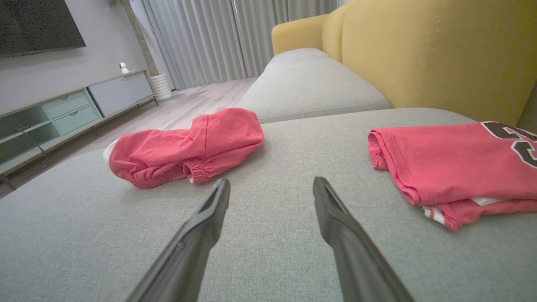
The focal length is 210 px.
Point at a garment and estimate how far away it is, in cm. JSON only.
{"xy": [184, 147], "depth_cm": 29.0}
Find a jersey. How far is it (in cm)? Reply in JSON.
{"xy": [457, 163], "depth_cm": 23.4}
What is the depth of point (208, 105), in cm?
243.1
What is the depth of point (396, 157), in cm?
25.9
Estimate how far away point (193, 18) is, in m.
3.300
